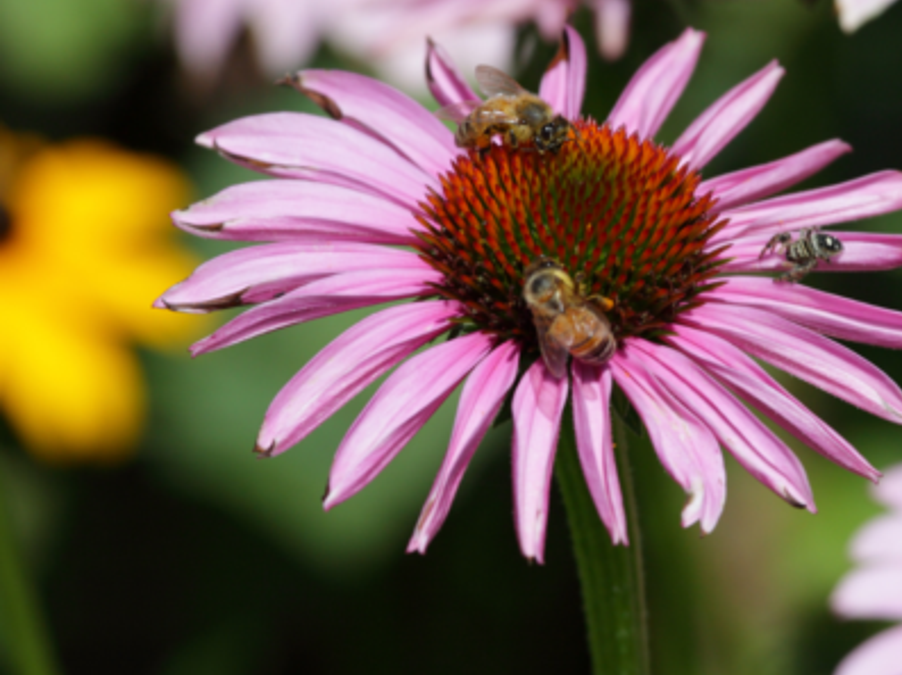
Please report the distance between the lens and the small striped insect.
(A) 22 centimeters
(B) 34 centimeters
A
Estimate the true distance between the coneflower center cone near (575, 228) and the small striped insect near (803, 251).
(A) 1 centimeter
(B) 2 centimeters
B
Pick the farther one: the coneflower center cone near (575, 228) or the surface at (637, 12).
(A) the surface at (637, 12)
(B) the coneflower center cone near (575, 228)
A
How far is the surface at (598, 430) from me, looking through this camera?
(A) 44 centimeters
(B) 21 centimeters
B
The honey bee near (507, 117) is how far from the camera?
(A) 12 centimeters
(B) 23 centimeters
B
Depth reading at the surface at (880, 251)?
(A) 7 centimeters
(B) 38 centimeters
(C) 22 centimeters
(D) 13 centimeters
C
